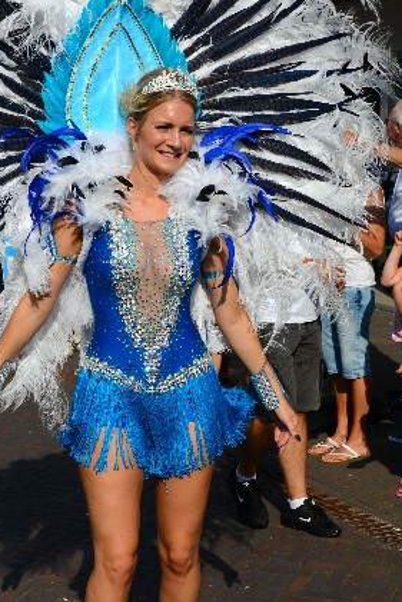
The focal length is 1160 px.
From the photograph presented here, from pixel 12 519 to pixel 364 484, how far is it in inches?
76.5

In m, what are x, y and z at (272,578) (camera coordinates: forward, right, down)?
(5.06, 0.31, 1.20)

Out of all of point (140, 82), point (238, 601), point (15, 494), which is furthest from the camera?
point (15, 494)

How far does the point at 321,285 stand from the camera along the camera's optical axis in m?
4.39

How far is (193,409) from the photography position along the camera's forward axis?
3631 mm

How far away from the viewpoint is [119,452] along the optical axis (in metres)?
3.53

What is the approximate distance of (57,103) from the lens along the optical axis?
365 centimetres

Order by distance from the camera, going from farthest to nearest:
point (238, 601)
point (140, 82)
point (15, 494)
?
point (15, 494) → point (238, 601) → point (140, 82)

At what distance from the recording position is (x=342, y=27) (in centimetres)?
408

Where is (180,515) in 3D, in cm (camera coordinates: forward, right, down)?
(364, -6, 67)

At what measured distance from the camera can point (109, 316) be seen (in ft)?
11.7

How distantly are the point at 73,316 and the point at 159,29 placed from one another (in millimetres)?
998

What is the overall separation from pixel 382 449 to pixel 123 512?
3772 millimetres

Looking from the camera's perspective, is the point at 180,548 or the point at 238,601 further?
the point at 238,601

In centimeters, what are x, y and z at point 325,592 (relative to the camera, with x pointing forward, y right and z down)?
(489, 52, 123)

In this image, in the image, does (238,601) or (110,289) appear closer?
(110,289)

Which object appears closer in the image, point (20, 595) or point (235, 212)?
point (235, 212)

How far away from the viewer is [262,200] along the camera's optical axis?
3.75 meters

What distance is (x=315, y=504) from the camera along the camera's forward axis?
5799 millimetres

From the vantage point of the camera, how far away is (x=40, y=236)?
3.57 m

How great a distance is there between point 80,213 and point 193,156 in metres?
0.44

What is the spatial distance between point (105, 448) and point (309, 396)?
8.59 feet

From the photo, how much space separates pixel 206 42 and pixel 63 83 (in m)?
0.50
